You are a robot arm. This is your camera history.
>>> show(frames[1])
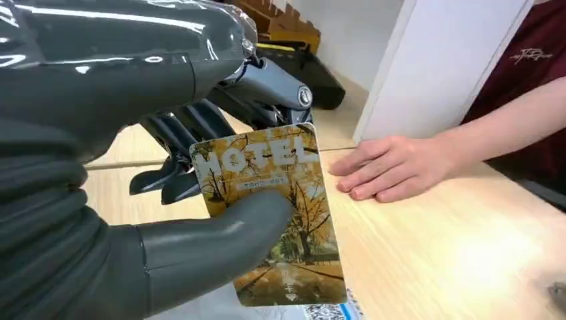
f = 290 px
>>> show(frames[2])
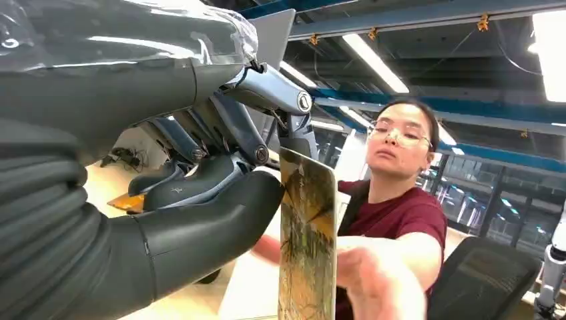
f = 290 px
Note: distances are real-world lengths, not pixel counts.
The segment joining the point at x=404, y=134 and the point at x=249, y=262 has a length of 492 mm.
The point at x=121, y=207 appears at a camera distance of 817 mm.
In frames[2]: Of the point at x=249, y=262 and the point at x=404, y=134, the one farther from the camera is the point at x=404, y=134.
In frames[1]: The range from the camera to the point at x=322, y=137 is 408 mm.
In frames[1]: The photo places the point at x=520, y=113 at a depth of 372 mm.
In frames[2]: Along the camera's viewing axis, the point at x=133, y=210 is 830 mm out.
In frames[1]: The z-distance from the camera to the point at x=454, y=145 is 359 mm.
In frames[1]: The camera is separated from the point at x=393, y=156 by 319 mm.
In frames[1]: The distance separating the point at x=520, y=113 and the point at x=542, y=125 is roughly 31 mm.
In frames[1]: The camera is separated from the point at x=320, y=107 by 485 mm.
